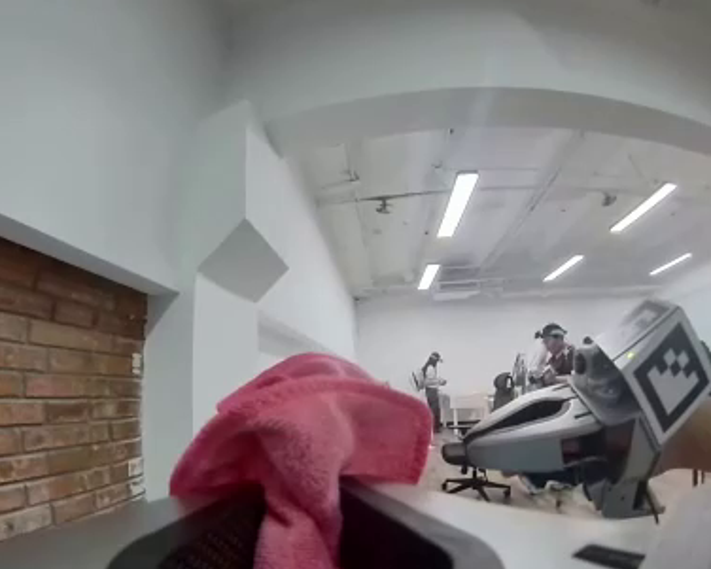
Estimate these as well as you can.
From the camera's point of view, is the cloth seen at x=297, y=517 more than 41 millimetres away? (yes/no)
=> yes
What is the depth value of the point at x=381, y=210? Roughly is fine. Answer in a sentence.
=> The depth is 3101 millimetres.
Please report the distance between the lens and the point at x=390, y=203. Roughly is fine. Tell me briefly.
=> Estimated at 3197 millimetres.
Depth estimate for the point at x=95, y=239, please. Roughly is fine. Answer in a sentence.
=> The camera is 438 millimetres from the point at x=95, y=239.
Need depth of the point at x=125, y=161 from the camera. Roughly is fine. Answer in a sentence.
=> Its depth is about 544 millimetres.
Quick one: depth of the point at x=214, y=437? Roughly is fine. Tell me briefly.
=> Close to 84 millimetres.
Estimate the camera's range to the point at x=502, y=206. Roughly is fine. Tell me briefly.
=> About 3804 millimetres.
